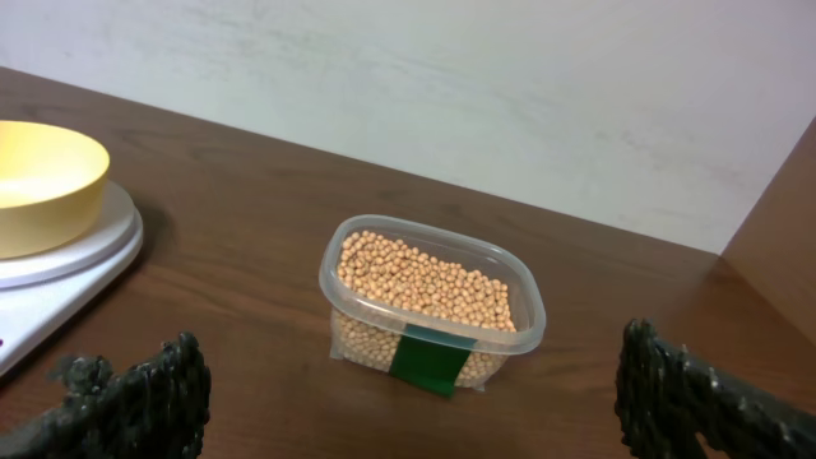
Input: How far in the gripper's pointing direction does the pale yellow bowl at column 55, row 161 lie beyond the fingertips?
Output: Roughly 22.2 centimeters ahead of the tips.
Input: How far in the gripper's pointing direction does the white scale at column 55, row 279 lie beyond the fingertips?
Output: Roughly 15.4 centimeters ahead of the tips.
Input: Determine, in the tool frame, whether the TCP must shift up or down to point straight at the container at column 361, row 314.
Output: For pointing at the container at column 361, row 314, the required vertical shift in the end effector's frame is down.
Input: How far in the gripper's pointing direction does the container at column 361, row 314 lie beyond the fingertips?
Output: Roughly 13.5 centimeters ahead of the tips.
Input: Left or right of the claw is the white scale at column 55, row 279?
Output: My answer: left.
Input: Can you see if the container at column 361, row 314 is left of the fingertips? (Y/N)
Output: Y
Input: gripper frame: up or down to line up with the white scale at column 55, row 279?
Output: In the gripper's frame, the vertical direction toward the white scale at column 55, row 279 is down.
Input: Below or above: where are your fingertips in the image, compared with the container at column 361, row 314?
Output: In the image, the fingertips are below the container at column 361, row 314.
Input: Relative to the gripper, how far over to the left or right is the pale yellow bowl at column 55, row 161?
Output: Roughly 25.9 centimeters to the left for the pale yellow bowl at column 55, row 161.
